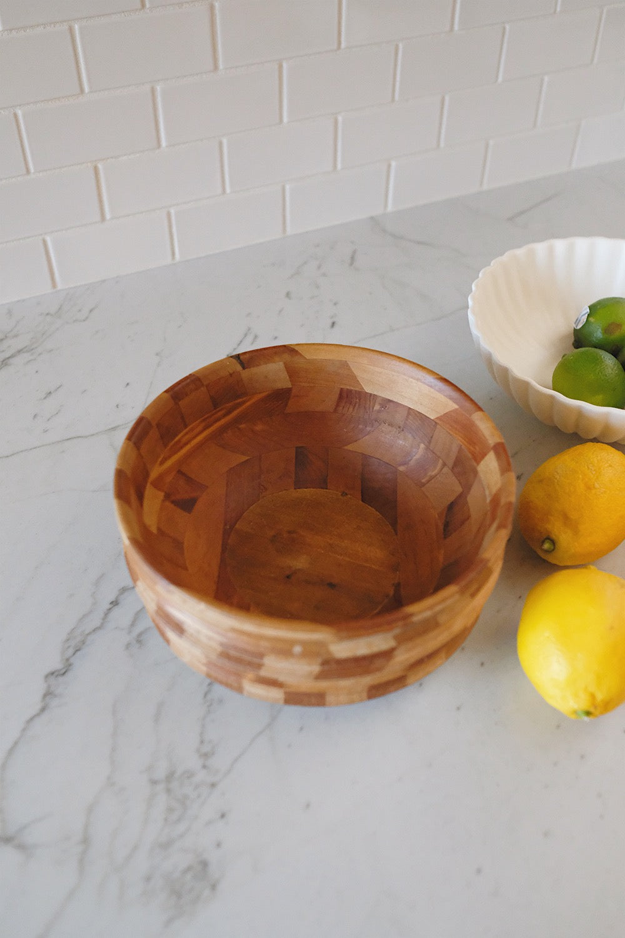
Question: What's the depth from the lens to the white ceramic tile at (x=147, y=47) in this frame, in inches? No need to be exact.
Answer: The white ceramic tile at (x=147, y=47) sits about 52in away.

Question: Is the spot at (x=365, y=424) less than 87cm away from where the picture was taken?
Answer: No.

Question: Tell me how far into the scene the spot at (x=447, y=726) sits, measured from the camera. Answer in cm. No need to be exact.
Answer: Maybe 105cm.

